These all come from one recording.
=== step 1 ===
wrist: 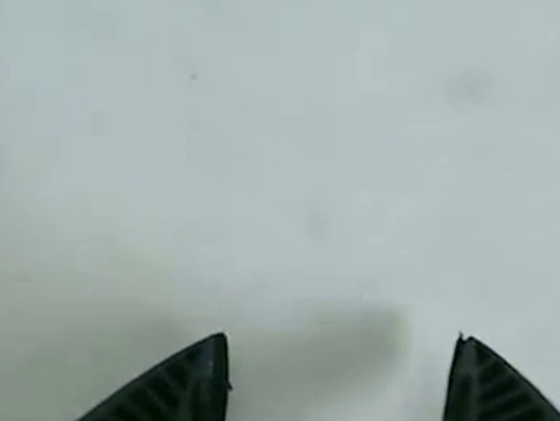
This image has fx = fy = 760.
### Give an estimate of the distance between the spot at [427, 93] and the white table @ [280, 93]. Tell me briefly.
They're about 3 cm apart.

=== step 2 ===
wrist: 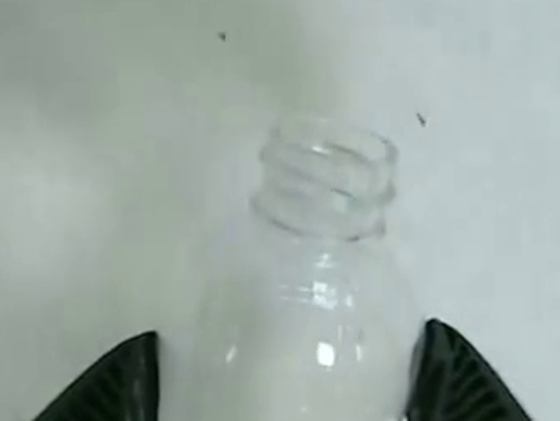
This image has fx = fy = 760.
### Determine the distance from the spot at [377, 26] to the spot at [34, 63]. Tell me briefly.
Around 7 cm.

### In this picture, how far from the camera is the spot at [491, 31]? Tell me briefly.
15 cm or so.

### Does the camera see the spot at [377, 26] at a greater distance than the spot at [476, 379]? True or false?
true

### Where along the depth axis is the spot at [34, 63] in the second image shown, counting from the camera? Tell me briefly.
It's roughly 16 cm from the lens.

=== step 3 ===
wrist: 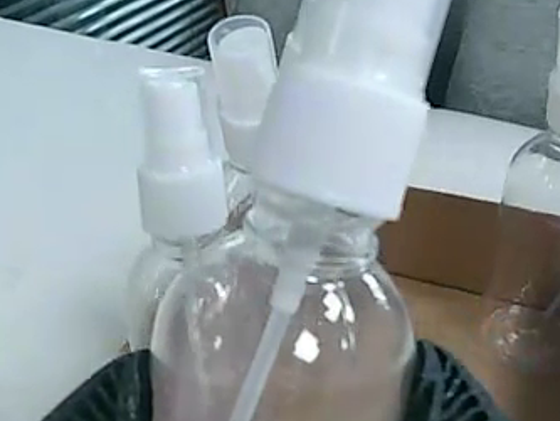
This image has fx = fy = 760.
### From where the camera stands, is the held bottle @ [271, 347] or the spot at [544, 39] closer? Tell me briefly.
The held bottle @ [271, 347], it seems.

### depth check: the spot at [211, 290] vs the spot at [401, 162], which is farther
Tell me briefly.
The spot at [211, 290] sits farther back.

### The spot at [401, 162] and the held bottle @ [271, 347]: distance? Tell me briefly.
It's about 4 cm.

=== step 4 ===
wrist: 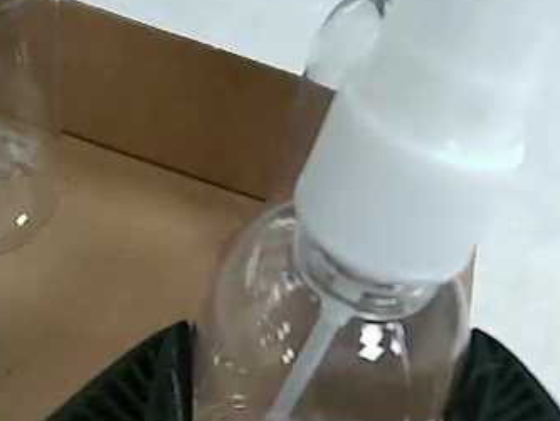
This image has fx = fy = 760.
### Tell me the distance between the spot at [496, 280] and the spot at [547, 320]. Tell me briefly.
Around 2 cm.

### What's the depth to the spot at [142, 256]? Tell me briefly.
It's about 23 cm away.

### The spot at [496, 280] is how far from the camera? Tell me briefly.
About 25 cm.

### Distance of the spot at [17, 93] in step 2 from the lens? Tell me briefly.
It's 16 cm away.

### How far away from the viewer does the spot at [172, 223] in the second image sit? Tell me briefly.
Roughly 17 cm.

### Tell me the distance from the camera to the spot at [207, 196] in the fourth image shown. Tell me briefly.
Somewhere near 25 cm.

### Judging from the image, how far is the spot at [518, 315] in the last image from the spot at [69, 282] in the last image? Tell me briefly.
I get 14 cm.

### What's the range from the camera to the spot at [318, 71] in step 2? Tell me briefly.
Roughly 15 cm.

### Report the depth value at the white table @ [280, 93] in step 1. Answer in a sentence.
The camera is 13 cm from the white table @ [280, 93] in step 1.

